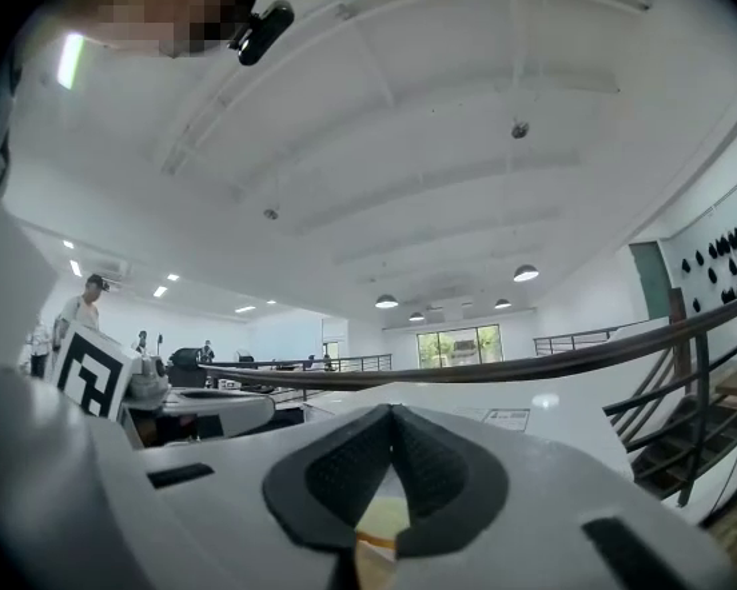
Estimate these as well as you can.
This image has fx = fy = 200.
- In terms of depth, which comes first from the camera: the spot at (465, 246) or the spot at (457, 170)?
- The spot at (457, 170).
- In terms of depth, which comes first from the camera: the spot at (441, 351) or the spot at (338, 227)?
- The spot at (338, 227).
- In terms of depth, which comes first from the camera: the spot at (267, 321) or the spot at (506, 222)?
- The spot at (506, 222).
- So how far away from us is the spot at (548, 198) in this picture?
- Approx. 2.8 m.
- I'd like to know the distance between the spot at (465, 246) and the spot at (267, 321).
- Approx. 6.6 m.
